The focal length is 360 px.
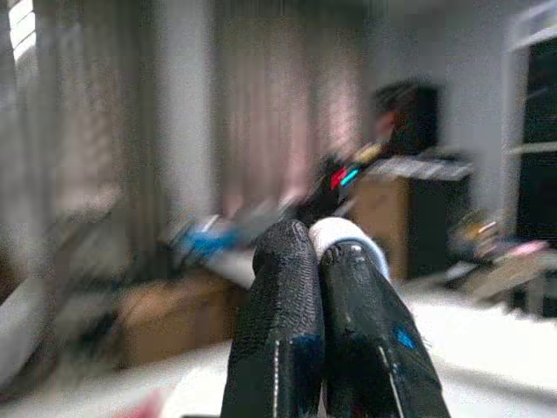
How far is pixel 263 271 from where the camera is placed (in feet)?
0.240

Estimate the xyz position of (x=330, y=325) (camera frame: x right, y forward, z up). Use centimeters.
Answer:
(0.9, 6.4, -2.1)

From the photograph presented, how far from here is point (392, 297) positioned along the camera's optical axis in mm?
67

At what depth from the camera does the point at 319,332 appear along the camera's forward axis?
2.37 inches

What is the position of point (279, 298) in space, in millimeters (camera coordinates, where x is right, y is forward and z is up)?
(0, 63, -16)

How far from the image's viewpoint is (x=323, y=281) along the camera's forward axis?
0.075m

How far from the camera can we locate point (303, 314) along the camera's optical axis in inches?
2.40

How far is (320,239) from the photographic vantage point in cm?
8.8

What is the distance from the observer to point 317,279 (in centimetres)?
7.2

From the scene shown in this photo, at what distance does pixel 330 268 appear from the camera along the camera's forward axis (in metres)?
0.076

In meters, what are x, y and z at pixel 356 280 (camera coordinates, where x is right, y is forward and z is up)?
(0.015, 0.069, -0.014)

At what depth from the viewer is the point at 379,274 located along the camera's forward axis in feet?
0.241
